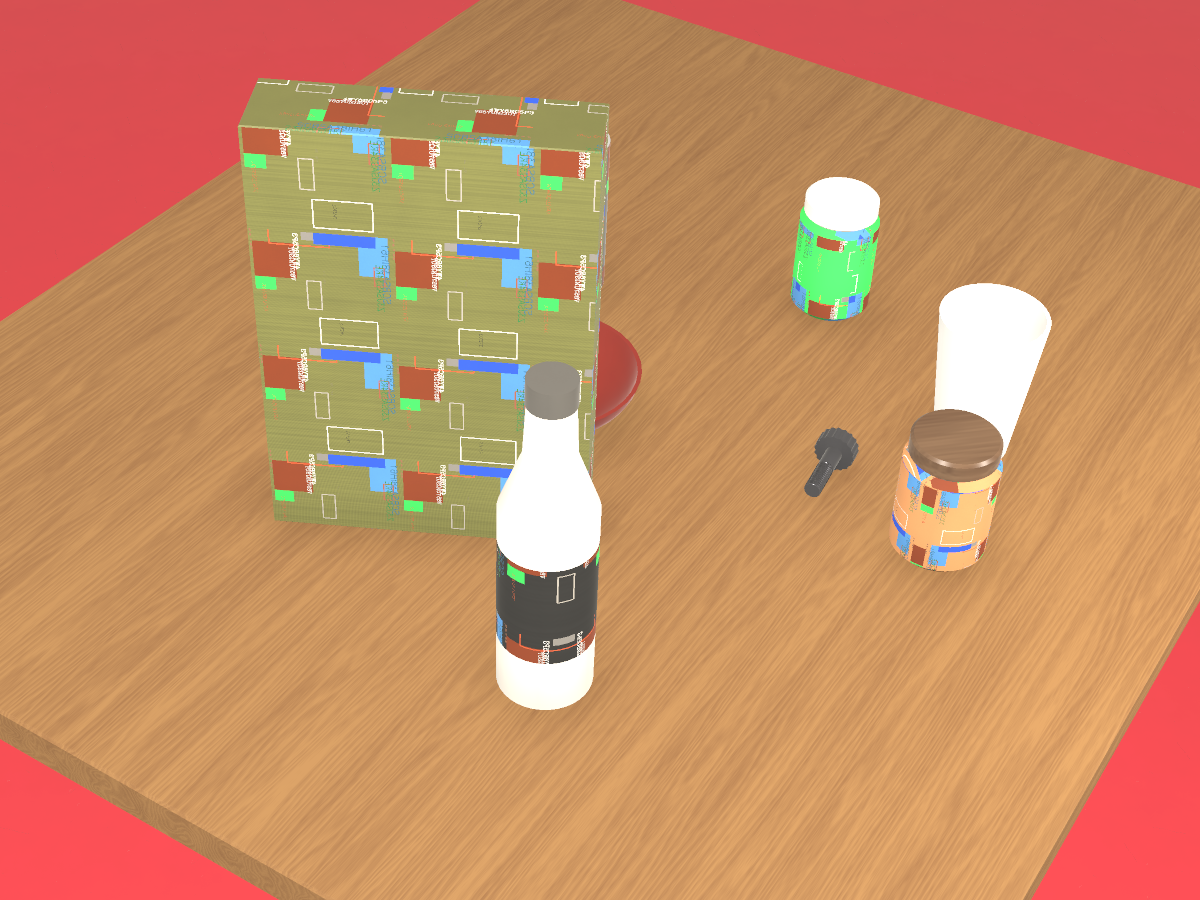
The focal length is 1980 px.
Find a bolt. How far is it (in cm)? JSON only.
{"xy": [831, 458], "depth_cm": 135.5}
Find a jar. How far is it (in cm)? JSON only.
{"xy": [946, 490], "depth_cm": 125.0}
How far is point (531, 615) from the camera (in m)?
1.145
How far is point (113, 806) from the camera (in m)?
2.180
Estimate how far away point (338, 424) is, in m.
1.257
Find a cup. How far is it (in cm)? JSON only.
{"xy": [988, 367], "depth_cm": 131.8}
